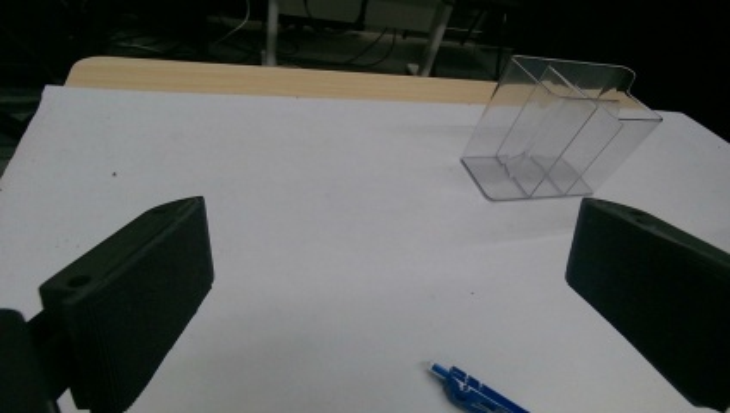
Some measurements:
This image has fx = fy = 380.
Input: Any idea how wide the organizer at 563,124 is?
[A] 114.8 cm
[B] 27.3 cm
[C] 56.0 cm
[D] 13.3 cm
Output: [D] 13.3 cm
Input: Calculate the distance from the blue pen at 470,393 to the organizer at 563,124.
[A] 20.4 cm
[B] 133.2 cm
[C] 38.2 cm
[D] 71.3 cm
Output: [A] 20.4 cm
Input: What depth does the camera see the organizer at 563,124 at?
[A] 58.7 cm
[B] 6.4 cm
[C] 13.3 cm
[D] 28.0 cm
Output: [D] 28.0 cm
